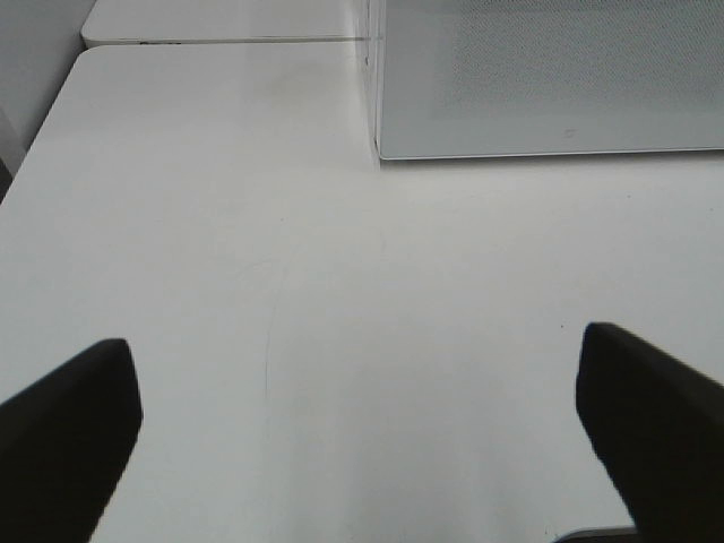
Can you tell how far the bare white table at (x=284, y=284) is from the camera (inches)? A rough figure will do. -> 18 in or so.
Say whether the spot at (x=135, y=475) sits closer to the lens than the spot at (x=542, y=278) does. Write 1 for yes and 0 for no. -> 1
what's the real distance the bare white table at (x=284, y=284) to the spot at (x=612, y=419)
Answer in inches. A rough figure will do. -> Approximately 14 in.
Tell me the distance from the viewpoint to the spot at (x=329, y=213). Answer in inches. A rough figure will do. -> Approximately 20 in.
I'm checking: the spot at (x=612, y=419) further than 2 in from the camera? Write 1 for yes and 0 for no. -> 1
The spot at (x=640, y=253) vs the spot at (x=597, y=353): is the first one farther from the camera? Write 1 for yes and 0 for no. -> 1
